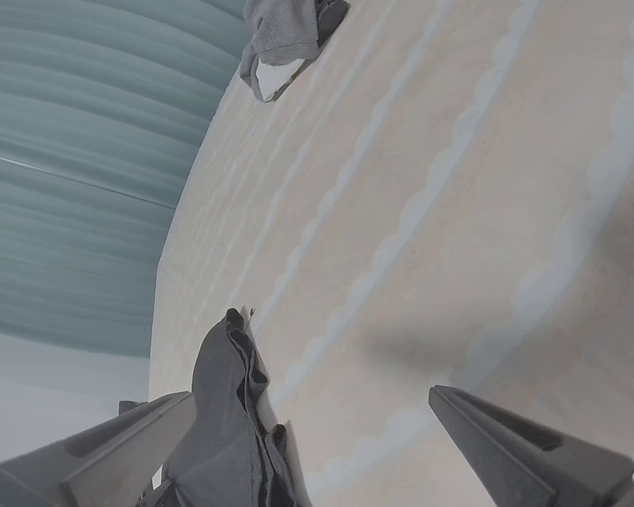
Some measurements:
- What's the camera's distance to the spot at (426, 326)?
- 4.6 in
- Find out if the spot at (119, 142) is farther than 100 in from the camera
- no
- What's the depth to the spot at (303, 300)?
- 7.8 in
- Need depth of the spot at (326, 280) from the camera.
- 7.2 in
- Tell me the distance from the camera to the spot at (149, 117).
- 47.2 in
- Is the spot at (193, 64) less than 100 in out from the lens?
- yes
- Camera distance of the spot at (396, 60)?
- 7.0 in
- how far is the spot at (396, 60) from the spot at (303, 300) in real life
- 8.2 in
